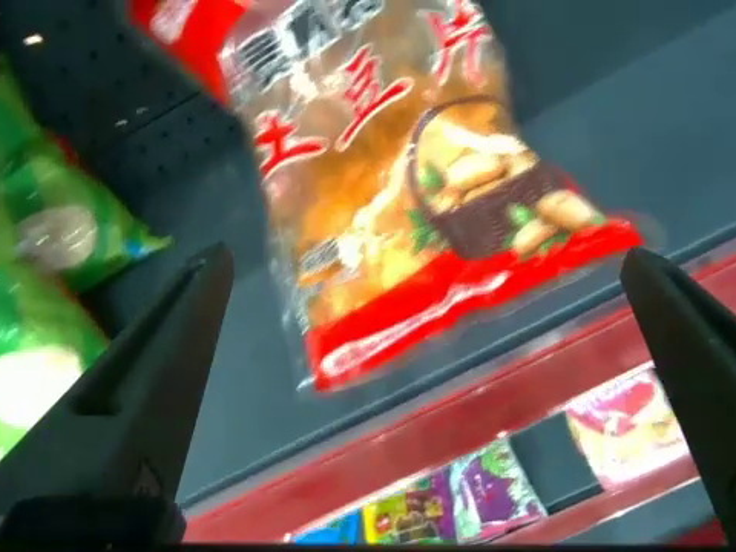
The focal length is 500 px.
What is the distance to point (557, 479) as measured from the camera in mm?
566

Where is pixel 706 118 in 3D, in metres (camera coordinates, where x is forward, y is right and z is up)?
(0.260, 0.181, 0.084)

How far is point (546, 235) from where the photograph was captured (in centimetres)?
22.9

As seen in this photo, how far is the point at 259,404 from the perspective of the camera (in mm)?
280

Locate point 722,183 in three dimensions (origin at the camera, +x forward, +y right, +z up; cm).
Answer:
(23.7, 17.3, 4.5)

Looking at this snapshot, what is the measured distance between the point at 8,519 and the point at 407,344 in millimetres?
199

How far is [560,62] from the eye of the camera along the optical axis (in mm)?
326

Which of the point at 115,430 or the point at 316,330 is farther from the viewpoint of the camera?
the point at 316,330

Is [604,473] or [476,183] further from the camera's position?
[604,473]

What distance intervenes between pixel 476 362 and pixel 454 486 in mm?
411

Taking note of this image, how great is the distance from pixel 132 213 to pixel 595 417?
1.726 ft

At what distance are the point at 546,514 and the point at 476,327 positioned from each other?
418 mm

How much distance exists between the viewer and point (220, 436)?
0.920 ft

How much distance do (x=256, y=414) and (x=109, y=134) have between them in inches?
10.93

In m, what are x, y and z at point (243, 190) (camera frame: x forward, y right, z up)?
(0.400, -0.097, 0.066)

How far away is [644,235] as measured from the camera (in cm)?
23.9

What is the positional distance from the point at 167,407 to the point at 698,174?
0.870 ft

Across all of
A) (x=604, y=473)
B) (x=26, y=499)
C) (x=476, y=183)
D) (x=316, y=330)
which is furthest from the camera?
(x=604, y=473)

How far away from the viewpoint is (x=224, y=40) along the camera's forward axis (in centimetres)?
26.0

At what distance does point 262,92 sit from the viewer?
0.876ft

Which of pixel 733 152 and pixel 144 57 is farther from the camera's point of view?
pixel 144 57

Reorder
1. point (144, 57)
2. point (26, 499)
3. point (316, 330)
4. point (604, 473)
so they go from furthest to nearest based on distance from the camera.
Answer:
point (604, 473) → point (144, 57) → point (316, 330) → point (26, 499)

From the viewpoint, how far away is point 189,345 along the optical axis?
100mm
